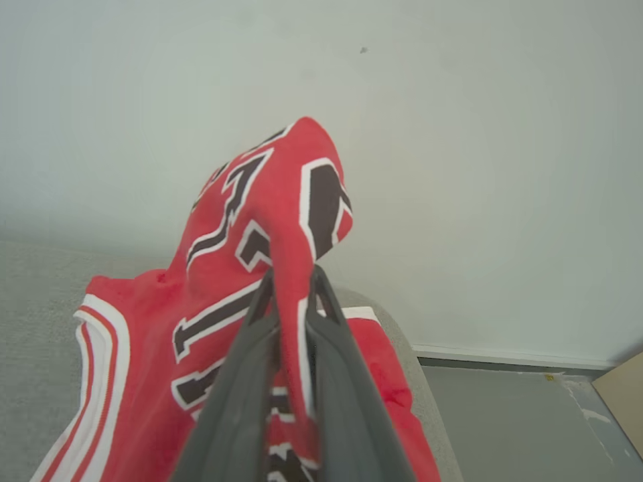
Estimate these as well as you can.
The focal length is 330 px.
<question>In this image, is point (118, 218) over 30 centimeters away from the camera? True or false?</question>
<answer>True.</answer>
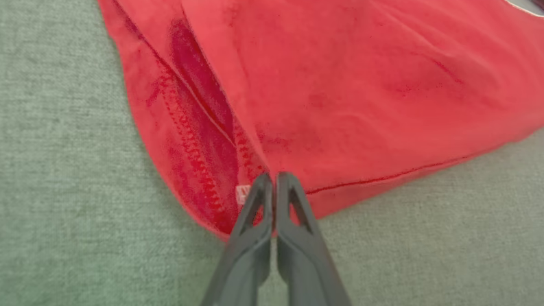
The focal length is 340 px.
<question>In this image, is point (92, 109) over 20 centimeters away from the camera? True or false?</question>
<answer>False.</answer>
